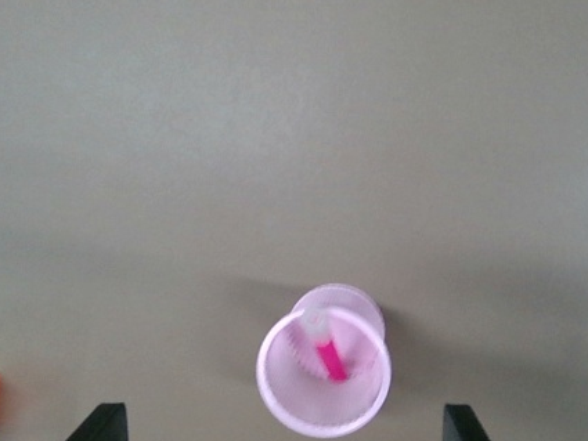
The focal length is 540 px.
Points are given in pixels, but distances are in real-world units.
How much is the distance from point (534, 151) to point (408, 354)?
194 mm
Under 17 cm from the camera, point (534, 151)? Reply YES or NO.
NO
